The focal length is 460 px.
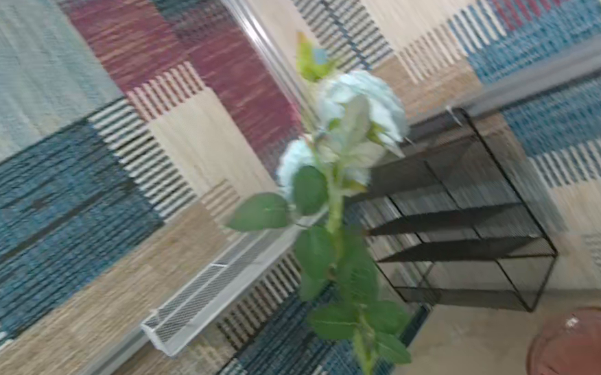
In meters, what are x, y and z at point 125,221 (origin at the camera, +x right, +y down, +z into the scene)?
(-0.286, 0.050, 0.871)

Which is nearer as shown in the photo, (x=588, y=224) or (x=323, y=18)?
(x=588, y=224)

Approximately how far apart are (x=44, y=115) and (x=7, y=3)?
18.1cm

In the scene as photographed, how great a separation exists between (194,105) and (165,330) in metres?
0.390

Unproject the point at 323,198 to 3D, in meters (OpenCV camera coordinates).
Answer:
(0.022, 0.007, 0.379)

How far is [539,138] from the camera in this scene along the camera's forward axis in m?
0.665

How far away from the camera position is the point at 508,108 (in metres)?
0.675

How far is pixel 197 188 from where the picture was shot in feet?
3.050

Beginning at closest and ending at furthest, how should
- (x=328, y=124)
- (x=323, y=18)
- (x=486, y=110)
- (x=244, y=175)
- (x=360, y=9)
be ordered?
1. (x=328, y=124)
2. (x=486, y=110)
3. (x=360, y=9)
4. (x=323, y=18)
5. (x=244, y=175)

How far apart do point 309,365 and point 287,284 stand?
0.156 metres

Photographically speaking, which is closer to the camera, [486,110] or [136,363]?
[486,110]

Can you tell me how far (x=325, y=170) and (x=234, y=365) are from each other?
2.089 ft

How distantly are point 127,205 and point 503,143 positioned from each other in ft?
2.137

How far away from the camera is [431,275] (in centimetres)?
100.4

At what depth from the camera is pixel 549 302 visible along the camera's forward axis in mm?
789

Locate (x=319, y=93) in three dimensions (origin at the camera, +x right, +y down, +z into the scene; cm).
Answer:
(1.8, -7.3, 38.1)

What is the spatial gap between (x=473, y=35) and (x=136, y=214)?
63.5cm

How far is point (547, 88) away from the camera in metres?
0.551

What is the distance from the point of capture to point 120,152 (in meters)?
0.881

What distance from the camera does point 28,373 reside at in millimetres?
790

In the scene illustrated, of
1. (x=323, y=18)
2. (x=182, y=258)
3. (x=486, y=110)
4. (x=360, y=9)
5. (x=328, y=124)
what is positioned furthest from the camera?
(x=182, y=258)

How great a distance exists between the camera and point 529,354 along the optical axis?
431 mm

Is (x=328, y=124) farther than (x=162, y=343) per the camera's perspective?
No
